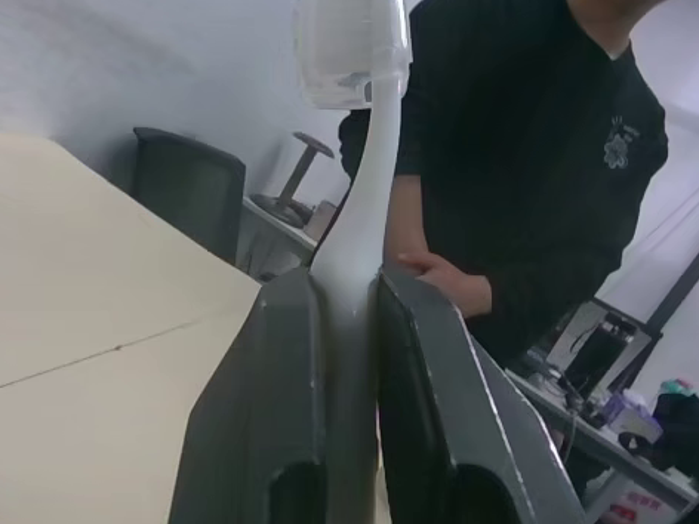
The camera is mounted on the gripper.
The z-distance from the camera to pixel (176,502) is 6.1 cm.
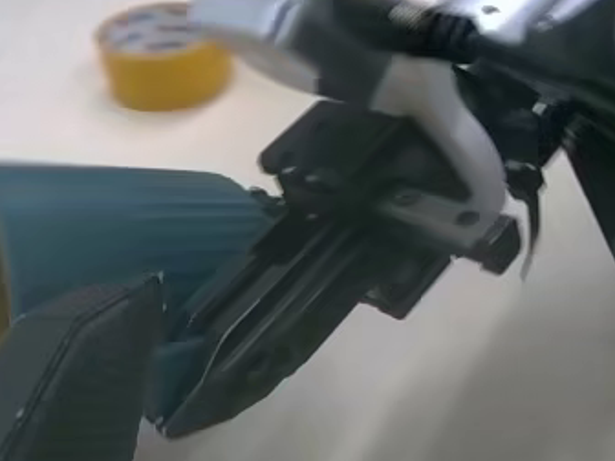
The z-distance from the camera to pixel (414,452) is 28.0 cm.
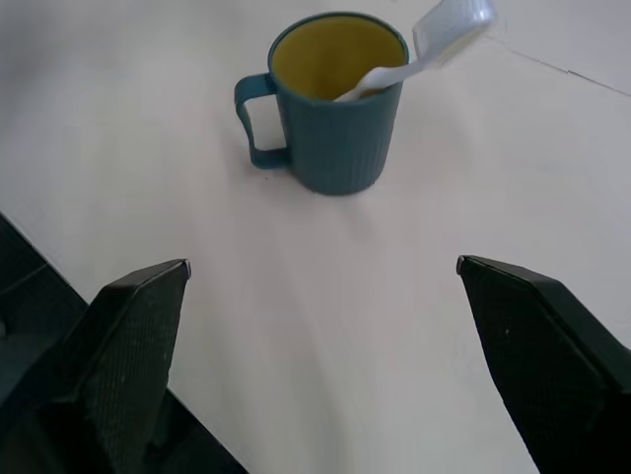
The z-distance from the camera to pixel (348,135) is 22.5 cm.
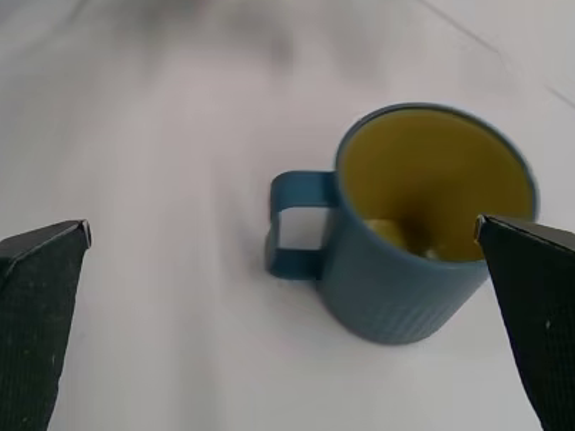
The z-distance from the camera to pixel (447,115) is 23.8 cm.
